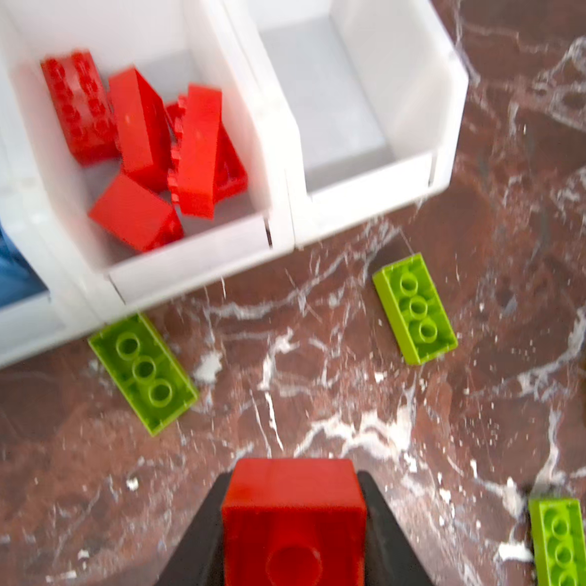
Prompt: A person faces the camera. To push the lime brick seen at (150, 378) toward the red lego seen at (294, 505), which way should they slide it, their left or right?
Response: Left

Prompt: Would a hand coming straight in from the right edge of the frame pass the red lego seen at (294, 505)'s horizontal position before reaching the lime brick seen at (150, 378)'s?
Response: Yes

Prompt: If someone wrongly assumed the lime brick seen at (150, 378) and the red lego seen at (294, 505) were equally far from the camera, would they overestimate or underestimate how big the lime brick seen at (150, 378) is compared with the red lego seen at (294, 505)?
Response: Underestimate

